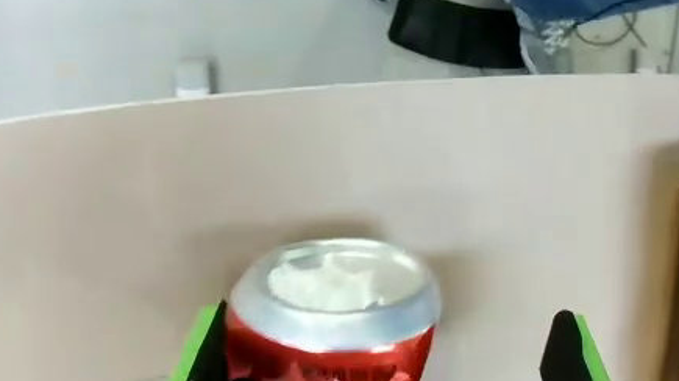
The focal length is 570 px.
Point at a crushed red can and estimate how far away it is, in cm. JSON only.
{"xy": [333, 319], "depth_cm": 12.3}
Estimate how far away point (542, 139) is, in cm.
16.8
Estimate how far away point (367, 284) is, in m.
0.136
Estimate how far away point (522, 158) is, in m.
0.168
